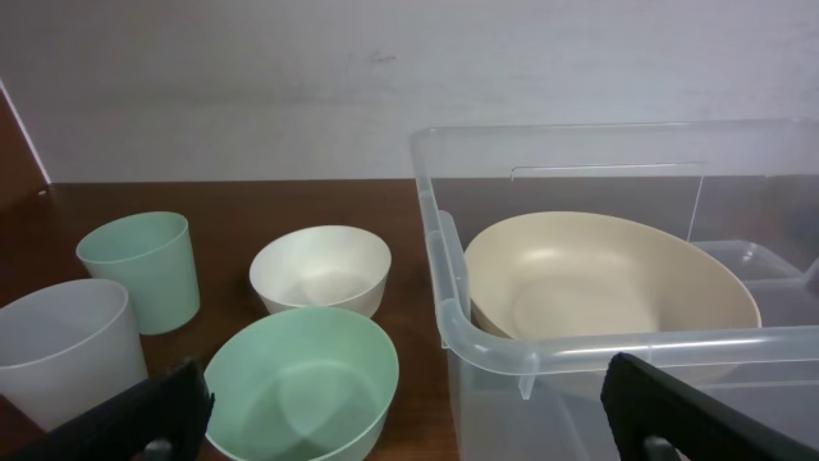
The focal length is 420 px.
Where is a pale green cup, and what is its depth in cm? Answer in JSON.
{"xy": [158, 273], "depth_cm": 31.5}
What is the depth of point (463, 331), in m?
0.16
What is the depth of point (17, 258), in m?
0.46
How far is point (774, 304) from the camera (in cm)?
36.6
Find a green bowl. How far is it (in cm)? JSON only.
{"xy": [302, 373], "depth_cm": 30.6}
